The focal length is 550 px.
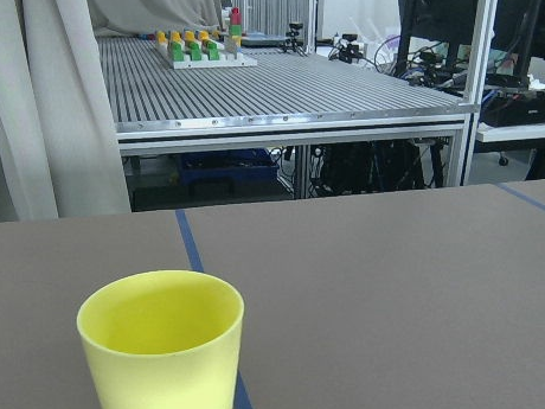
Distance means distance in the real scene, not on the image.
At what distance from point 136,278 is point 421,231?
361 millimetres

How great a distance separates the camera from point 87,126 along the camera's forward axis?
1041mm

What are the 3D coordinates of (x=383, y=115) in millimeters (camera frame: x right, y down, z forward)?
(253, -203, 1291)

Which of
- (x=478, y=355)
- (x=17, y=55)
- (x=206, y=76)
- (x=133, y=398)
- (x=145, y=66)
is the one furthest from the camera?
(x=145, y=66)

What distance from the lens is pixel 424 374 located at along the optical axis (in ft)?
1.165

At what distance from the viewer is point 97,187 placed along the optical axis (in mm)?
1081

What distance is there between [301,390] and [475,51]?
118.8 cm

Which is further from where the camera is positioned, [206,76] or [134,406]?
[206,76]

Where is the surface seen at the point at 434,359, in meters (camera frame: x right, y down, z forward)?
(0.107, 0.103, 0.369)

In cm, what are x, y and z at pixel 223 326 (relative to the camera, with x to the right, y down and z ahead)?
(-2.5, 6.3, 28.1)

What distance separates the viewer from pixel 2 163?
1.022 metres

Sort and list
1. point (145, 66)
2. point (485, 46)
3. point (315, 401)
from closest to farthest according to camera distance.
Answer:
point (315, 401)
point (485, 46)
point (145, 66)

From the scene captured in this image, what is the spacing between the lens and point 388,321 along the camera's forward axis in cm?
41.1

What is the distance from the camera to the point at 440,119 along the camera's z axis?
1343mm

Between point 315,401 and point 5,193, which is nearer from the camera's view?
point 315,401

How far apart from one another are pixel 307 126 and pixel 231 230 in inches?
28.20

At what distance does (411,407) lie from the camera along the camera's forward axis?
32.4cm

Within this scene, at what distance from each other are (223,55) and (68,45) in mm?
1001

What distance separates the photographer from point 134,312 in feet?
0.937

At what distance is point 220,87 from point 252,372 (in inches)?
51.56

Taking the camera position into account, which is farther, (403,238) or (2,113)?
(2,113)

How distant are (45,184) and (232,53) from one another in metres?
1.131

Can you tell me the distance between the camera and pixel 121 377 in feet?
0.744
